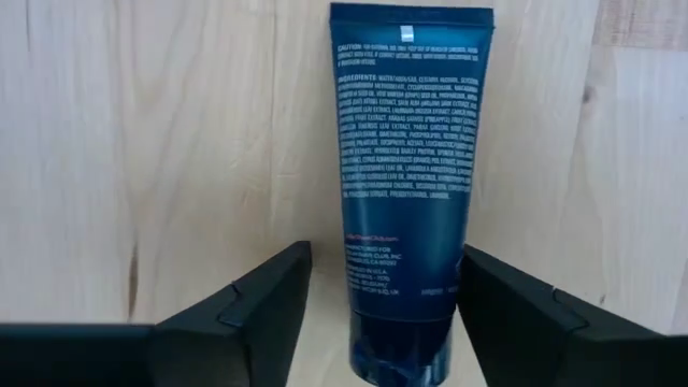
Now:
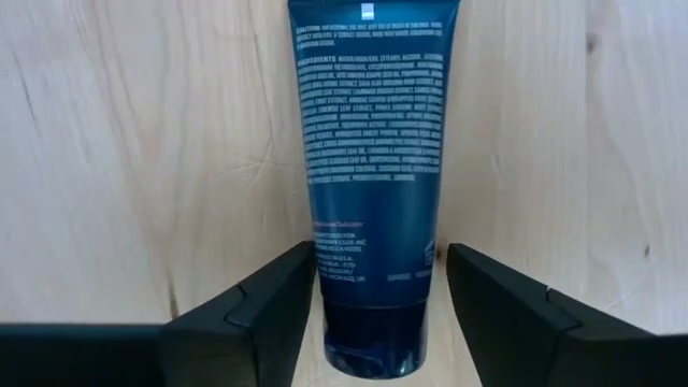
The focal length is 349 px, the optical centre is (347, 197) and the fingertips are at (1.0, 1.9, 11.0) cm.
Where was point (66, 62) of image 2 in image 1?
out of view
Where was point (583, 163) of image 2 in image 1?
[561, 205]
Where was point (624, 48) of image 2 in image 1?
[615, 106]
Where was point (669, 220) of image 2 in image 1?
[627, 274]
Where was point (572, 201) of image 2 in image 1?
[545, 239]
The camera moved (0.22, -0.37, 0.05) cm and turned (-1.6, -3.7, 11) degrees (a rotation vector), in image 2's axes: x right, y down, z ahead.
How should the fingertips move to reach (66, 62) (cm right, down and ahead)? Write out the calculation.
Match in image 1: out of view, so can't triangulate
Estimated depth ≈ 9.5 cm
Right of the camera = (x - centre x) * depth / focal length = (66 - 347) * 9.5 / 349 = -7.6 cm
Down from the camera = (y - centre y) * depth / focal length = (62 - 197) * 9.5 / 349 = -3.7 cm
From the fingertips = (right, down, depth) - fingertips = (-7.6, -3.7, 9.5) - (1.0, 1.9, 11.0) = (-8.6, -5.6, -1.5) cm
Between the fingers? no
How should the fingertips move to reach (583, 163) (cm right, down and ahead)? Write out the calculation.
Match in image 1: (561, 205)
Lens distortion: small
Corrected for the turn = (561, 205) rotated by (1.6, 3.7, -11) degrees = (590, 150)
Disparity in y = 150 - 163 = -13 px
Pixels from centre = 150 - 197 = -47 px
Depth = (focal length * move down - pixels from centre * move ahead) / disparity = (349 * (-0.37) - (-47) * 0.05) / (-13) = (-129.13 - (-2.35)) / (-13) = -126.78 / (-13) = 9.8 cm
Right of the camera = (x - centre x) * depth / focal length = (583 - 347) * 9.8 / 349 = 6.6 cm
Down from the camera = (y - centre y) * depth / focal length = (163 - 197) * 9.8 / 349 = -1.0 cm
From the fingertips = (right, down, depth) - fingertips = (6.6, -1.0, 9.8) - (1.0, 1.9, 11.0) = (5.6, -2.9, -1.2) cm
Between the fingers? no
